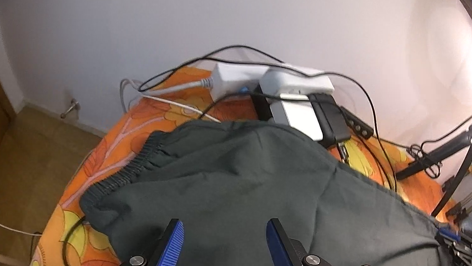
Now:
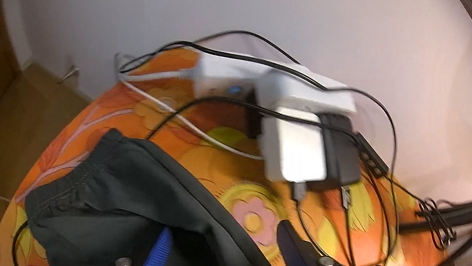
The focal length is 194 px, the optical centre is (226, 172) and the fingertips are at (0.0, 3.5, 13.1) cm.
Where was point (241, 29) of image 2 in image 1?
[233, 44]
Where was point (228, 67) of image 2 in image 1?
[238, 71]
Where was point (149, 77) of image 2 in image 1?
[174, 89]
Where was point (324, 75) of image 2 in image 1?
[305, 67]
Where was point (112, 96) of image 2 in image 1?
[140, 109]
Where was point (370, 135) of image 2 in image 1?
[351, 106]
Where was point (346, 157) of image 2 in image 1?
[335, 120]
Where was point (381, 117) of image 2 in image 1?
[356, 91]
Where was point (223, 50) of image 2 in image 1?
[233, 60]
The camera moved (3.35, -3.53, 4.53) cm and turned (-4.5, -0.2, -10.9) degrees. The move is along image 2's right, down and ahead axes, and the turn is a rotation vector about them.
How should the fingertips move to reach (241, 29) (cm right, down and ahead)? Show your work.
In image 1: (233, 44)
Lens distortion: too large to triangulate
Estimated depth: about 18.5 cm
Right of the camera: about 1.7 cm
Down from the camera: about -17.0 cm
From the fingertips = (right, down, depth) - fingertips = (1.7, -17.0, 18.5) - (0.0, 3.5, 13.1) = (1.7, -20.5, 5.4) cm
Between the fingers? no
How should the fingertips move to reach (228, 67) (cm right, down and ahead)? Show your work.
In image 1: (238, 71)
Lens distortion: too large to triangulate
Estimated depth: about 14.3 cm
Right of the camera: about 0.1 cm
Down from the camera: about -8.6 cm
From the fingertips = (right, down, depth) - fingertips = (0.1, -8.6, 14.3) - (0.0, 3.5, 13.1) = (0.1, -12.1, 1.2) cm
Between the fingers? no
